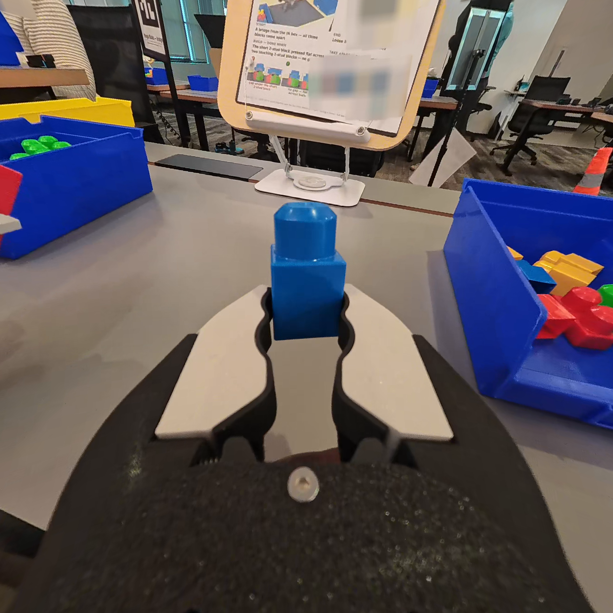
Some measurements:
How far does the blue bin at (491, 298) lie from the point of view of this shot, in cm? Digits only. 22.7
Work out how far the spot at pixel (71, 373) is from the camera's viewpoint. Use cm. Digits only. 21.7
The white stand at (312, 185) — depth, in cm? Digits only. 56.2
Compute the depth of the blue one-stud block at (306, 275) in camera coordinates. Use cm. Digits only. 10.8
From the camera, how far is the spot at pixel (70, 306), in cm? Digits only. 27.2
